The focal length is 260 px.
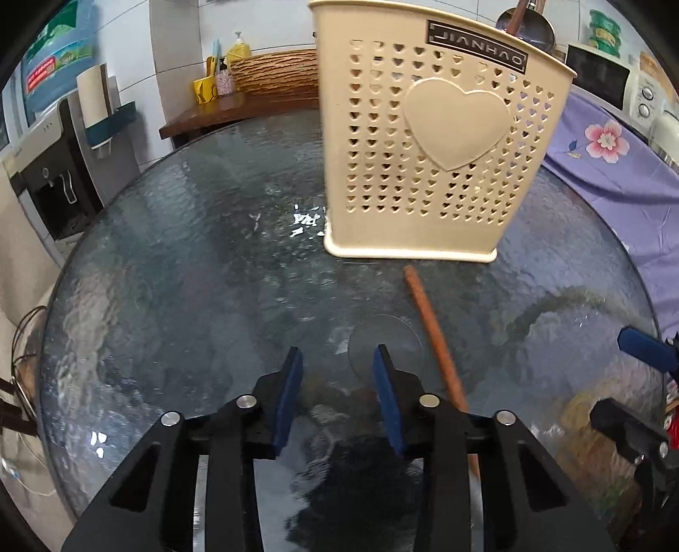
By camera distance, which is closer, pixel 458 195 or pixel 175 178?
pixel 458 195

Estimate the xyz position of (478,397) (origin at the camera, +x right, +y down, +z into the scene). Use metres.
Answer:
(0.075, 0.061, 0.117)

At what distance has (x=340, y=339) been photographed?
0.14 m

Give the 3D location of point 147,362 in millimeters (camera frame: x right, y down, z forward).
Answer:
(-121, 48, 125)

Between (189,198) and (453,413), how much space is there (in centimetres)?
29.5

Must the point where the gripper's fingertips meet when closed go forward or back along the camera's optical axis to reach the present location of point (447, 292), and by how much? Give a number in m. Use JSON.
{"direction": "forward", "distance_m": 0.032}

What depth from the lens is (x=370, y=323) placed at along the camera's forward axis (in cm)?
14.7

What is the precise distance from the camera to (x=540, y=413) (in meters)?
0.11

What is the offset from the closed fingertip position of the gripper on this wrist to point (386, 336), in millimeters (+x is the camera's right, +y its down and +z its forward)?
(27, -6, 12)

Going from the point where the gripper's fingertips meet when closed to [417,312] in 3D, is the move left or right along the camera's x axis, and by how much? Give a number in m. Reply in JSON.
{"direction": "right", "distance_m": 0.047}

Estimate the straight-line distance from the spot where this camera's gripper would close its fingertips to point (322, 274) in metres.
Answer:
0.06

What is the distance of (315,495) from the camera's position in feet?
0.29

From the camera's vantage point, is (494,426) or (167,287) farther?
(167,287)

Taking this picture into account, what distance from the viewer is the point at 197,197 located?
238 millimetres

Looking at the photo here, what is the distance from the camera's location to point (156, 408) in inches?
4.27

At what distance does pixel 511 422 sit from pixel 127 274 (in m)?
0.27

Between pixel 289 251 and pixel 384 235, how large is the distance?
68mm

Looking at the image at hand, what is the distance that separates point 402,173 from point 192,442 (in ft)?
0.50

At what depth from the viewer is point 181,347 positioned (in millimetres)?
134

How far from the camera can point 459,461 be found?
0.05 m

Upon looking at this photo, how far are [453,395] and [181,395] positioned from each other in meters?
0.14

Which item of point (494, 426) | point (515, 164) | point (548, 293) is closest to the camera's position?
point (494, 426)

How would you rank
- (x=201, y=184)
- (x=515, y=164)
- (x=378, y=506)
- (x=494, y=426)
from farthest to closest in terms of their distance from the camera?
(x=201, y=184)
(x=515, y=164)
(x=378, y=506)
(x=494, y=426)

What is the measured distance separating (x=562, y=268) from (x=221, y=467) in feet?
0.93

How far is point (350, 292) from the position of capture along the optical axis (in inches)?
6.36

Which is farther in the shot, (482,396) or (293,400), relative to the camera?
(482,396)

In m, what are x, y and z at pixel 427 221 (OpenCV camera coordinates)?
(0.055, -0.040, 0.154)
